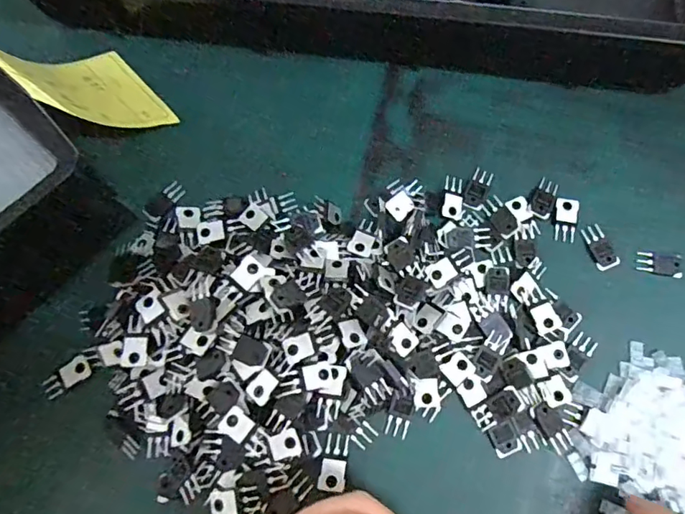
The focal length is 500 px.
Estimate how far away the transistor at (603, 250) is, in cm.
34.5
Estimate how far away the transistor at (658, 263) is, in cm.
34.1
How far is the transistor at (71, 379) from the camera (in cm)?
32.1
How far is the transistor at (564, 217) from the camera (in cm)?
35.2
